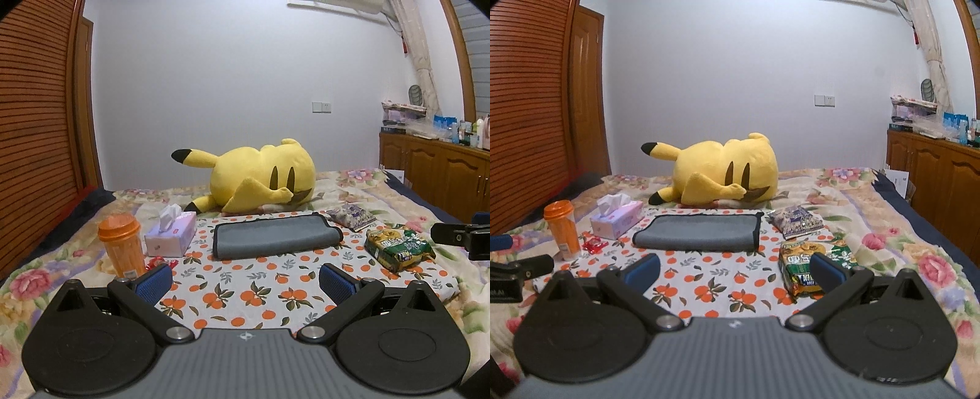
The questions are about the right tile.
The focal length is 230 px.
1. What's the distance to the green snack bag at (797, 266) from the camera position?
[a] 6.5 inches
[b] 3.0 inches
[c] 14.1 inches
c
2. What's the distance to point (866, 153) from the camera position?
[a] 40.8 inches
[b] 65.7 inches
b
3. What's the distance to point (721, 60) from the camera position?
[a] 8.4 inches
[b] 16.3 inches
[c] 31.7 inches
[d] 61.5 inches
d
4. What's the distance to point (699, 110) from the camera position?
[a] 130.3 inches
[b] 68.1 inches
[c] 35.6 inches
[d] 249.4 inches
b
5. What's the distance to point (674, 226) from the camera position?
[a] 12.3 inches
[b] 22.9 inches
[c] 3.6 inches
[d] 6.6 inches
b
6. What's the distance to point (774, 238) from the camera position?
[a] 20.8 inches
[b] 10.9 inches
a
